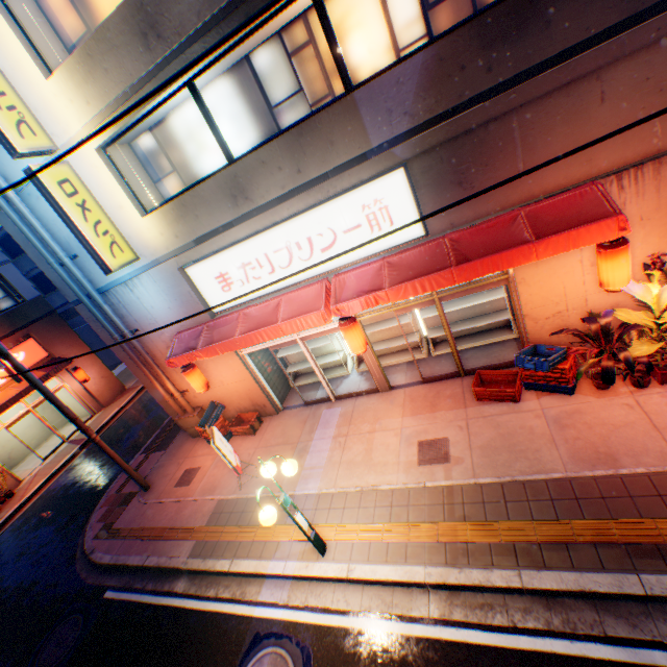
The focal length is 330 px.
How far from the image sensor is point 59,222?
28.8 ft

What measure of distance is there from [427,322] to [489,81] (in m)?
5.96

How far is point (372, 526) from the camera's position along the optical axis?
20.8 ft

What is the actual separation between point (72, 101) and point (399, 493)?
10570 mm

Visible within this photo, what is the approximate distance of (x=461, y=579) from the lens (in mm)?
5055

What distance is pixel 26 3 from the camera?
691 centimetres

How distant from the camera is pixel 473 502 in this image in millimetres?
5914

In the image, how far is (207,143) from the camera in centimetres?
784

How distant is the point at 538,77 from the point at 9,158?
1140 cm

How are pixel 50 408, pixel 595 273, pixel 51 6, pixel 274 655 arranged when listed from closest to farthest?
1. pixel 274 655
2. pixel 595 273
3. pixel 51 6
4. pixel 50 408

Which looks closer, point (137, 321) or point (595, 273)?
point (595, 273)

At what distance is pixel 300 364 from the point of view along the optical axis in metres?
11.8

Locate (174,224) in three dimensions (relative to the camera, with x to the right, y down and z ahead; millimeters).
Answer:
(-3824, -2620, 8023)

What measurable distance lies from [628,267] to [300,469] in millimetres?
7932

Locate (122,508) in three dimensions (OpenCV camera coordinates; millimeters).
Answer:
(-6551, 5418, 10352)

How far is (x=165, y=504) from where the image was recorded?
959 centimetres

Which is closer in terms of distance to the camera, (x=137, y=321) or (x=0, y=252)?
(x=137, y=321)

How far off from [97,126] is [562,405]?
11366 mm

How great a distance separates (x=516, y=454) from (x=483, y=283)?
3511mm

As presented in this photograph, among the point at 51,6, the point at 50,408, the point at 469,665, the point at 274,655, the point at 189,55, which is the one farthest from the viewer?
the point at 50,408

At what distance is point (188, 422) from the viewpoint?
1162 cm

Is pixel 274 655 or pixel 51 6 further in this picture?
pixel 51 6

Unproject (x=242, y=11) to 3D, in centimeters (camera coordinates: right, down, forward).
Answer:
(-152, -537, 557)
